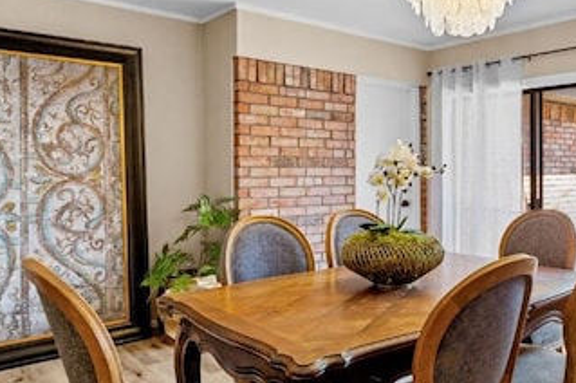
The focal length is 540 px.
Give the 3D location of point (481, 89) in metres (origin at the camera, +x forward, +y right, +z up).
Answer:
(4.47, 1.68, 0.89)

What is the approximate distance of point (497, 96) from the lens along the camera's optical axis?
4358 mm

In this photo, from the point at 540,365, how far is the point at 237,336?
117 centimetres

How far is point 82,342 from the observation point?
4.80 ft

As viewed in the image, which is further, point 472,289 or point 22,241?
point 22,241

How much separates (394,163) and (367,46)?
284 centimetres

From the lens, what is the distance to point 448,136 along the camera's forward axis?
15.7ft

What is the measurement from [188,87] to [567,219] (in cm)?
302

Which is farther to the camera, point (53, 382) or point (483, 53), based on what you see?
point (483, 53)

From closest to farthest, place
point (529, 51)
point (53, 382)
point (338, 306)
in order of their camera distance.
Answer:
point (338, 306) → point (53, 382) → point (529, 51)

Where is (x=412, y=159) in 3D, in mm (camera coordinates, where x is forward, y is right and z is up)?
(2136, 509, 129)

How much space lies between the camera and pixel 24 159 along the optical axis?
12.4 ft

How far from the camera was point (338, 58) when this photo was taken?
4.55m

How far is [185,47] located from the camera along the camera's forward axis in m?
4.44

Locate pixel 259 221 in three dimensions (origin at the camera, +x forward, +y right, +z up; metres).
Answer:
(2.74, -0.12, -0.14)

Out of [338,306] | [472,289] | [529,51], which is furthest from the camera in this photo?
[529,51]

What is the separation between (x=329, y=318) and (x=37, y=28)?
122 inches

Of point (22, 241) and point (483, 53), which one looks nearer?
point (22, 241)

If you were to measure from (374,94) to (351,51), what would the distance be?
0.50 metres

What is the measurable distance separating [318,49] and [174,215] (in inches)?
68.5

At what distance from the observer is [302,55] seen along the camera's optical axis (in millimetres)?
4334

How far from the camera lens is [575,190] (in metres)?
4.33

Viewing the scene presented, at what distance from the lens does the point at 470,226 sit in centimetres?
456
